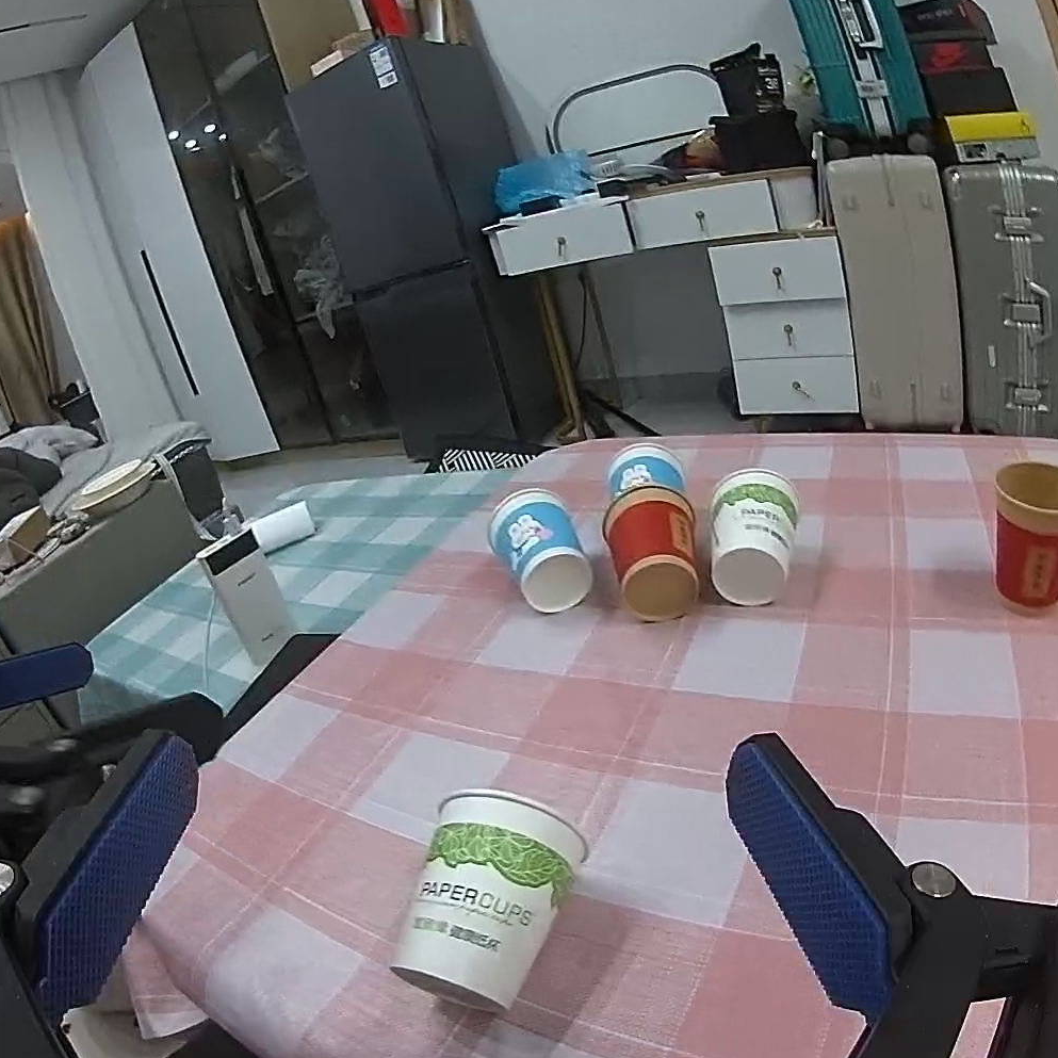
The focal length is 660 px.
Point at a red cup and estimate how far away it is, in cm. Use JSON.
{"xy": [647, 529], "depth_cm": 45.4}
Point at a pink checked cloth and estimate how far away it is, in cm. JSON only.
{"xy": [671, 1038], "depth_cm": 20.4}
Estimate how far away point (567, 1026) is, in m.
0.225
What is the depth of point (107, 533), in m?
1.080
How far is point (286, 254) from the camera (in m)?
2.346
